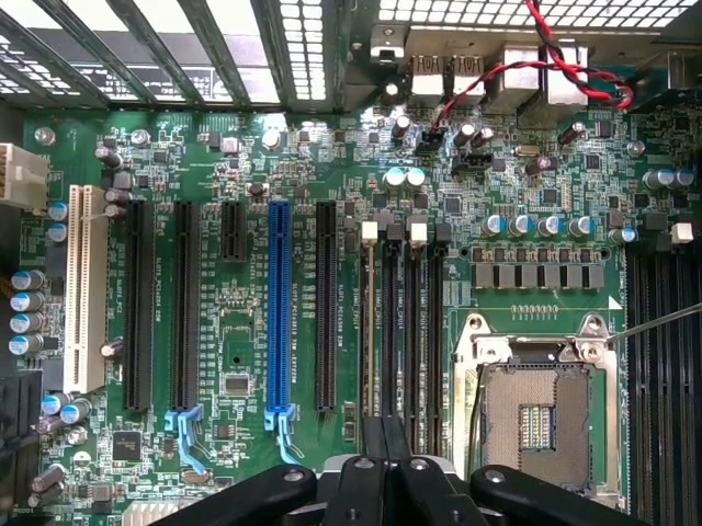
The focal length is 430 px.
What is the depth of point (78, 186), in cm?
17.7
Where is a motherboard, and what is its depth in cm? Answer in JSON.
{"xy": [267, 279], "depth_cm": 19.5}
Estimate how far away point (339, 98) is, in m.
0.185
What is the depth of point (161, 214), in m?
0.194
